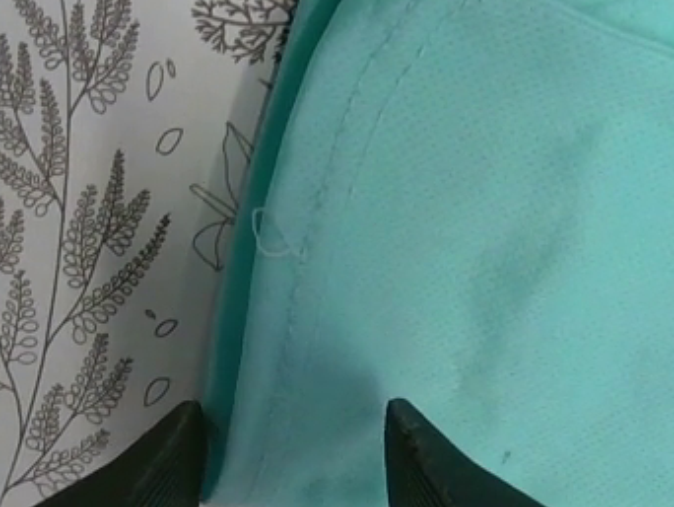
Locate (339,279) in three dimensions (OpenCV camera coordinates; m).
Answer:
(0.000, 0.005, 0.145)

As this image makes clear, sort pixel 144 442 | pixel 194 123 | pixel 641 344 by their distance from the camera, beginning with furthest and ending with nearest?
pixel 641 344, pixel 194 123, pixel 144 442

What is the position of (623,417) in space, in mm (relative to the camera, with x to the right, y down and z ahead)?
(63, 36, 170)

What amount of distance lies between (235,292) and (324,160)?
29 mm

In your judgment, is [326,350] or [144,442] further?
[326,350]

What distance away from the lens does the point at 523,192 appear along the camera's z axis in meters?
0.151

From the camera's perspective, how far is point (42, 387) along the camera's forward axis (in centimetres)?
14.2

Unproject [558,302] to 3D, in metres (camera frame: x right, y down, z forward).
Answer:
(0.045, 0.010, 0.159)

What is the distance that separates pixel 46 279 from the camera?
0.448 feet

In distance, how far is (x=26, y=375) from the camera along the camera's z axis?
141 millimetres

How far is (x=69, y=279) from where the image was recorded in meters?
0.138

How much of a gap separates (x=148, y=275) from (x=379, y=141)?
4.8 cm

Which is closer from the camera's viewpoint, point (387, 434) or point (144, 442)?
point (144, 442)

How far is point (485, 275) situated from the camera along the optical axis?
0.154m

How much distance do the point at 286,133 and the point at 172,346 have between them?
45 millimetres

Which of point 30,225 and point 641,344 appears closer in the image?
point 30,225

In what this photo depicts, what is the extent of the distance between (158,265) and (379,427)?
0.055m

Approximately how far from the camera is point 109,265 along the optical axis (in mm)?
138

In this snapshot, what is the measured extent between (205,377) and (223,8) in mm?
67

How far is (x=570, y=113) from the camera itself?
0.149 metres

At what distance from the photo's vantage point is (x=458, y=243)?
151 mm

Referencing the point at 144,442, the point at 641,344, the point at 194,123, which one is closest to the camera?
the point at 144,442

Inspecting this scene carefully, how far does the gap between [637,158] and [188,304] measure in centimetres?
9.1
